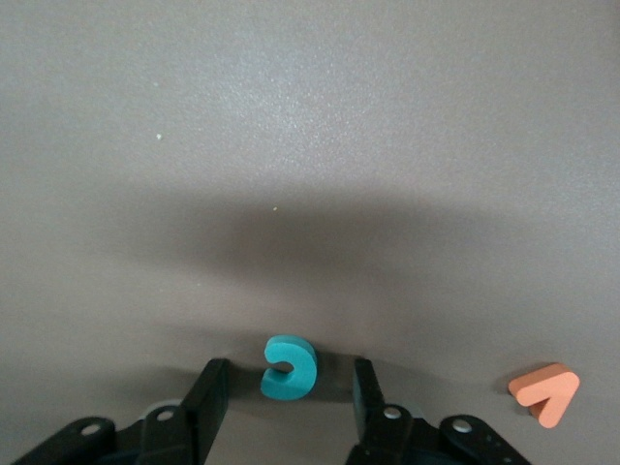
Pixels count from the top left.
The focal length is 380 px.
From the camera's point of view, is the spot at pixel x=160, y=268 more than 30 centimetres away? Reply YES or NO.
NO.
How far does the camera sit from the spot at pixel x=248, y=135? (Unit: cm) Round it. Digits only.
14
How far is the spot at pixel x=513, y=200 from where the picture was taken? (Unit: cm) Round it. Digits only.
14
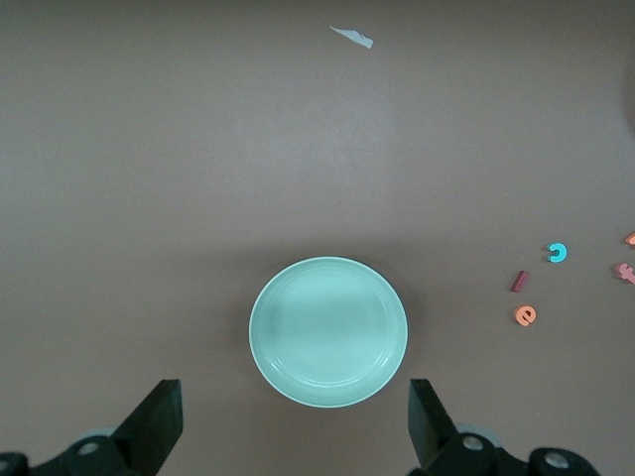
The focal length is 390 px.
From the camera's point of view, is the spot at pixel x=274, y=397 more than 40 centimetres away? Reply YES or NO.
YES.
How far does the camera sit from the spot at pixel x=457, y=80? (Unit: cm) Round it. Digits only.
46
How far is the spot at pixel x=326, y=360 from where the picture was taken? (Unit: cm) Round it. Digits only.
50
